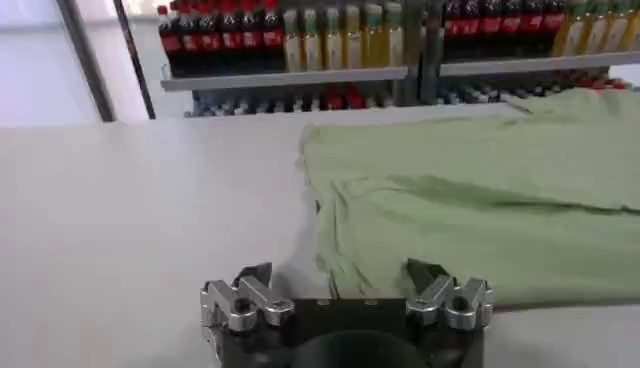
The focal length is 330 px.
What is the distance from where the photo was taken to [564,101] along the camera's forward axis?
1.686ft

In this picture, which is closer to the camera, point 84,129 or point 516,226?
point 516,226

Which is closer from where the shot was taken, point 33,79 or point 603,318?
point 603,318

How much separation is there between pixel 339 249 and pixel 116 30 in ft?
6.42

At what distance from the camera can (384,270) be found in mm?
234

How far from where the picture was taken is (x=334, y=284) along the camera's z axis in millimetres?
221

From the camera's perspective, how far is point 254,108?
1.33m

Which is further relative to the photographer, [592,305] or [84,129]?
[84,129]

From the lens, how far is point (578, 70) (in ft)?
4.47

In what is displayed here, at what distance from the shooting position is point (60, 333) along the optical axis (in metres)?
0.20

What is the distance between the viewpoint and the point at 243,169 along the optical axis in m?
0.37

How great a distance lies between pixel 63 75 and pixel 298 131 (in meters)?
1.92

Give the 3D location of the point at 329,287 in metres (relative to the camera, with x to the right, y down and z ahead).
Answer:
(0.006, 0.065, 0.218)

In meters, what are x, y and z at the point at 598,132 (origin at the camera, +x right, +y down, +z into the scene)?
(0.357, -0.072, 0.421)

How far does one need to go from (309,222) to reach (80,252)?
0.600 feet

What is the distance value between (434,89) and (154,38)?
1.31 metres

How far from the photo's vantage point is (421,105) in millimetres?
1152
